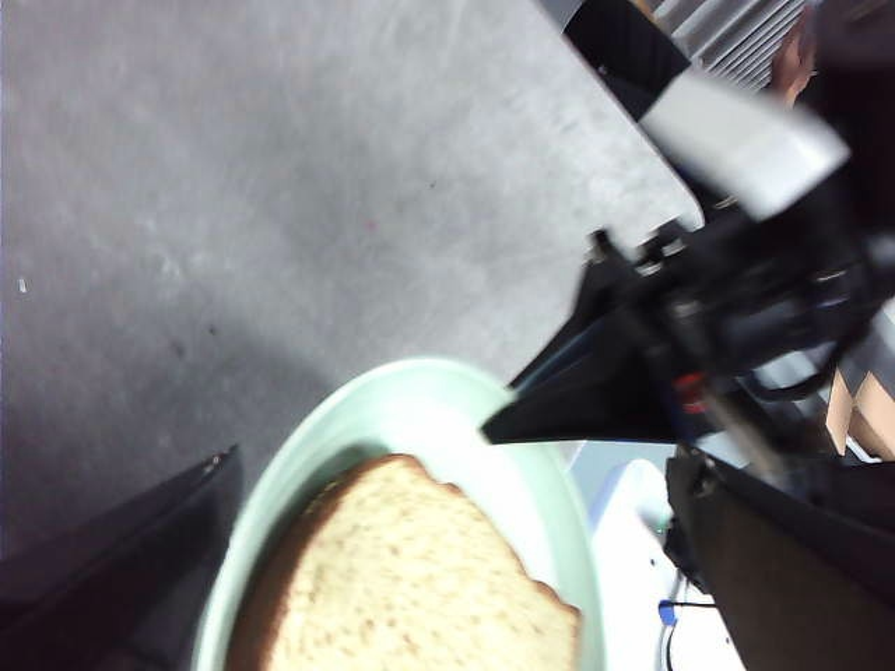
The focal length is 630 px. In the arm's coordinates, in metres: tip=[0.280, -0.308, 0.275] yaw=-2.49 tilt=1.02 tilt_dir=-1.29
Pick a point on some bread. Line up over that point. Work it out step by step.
Bread: at (393, 576)
Going straight down, the gripper lands at: (361, 524)
Gap right in the picture ≈ 0.009 m
Gap up in the picture ≈ -0.012 m
Picture right, in the arm's axes = (cos(yaw), sin(yaw)) = (cos(-2.49), sin(-2.49)) = (-0.795, -0.606)
Picture up, in the arm's axes = (-sin(yaw), cos(yaw)) = (0.606, -0.795)
Move = gap right × picture right + gap up × picture up = 0.009 × (-0.795, -0.606) + (-0.012) × (0.606, -0.795) = (-0.014, 0.004) m
New position = tip + move = (0.280, -0.308) + (-0.014, 0.004) = (0.266, -0.304) m
Distance to move = √((-0.014)² + 0.004²) = 0.015 m
Lined up to begin with (within 0.02 m)? 0.015 < 0.02, so yes
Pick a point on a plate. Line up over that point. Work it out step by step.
Plate: at (424, 408)
Going straight down, the gripper lands at: (361, 524)
Gap right in the picture ≈ 0.031 m
Gap up in the picture ≈ 0.052 m
Picture right, in the arm's axes = (cos(yaw), sin(yaw)) = (cos(-2.49), sin(-2.49)) = (-0.795, -0.606)
Picture up, in the arm's axes = (-sin(yaw), cos(yaw)) = (0.606, -0.795)
Move = gap right × picture right + gap up × picture up = 0.031 × (-0.795, -0.606) + 0.052 × (0.606, -0.795) = (0.007, -0.060) m
New position = tip + move = (0.280, -0.308) + (0.007, -0.060) = (0.287, -0.368) m
Distance to move = √(0.007² + (-0.060)²) = 0.060 m
Lined up to begin with (within 0.02 m)? 0.060 ≥ 0.02, so no
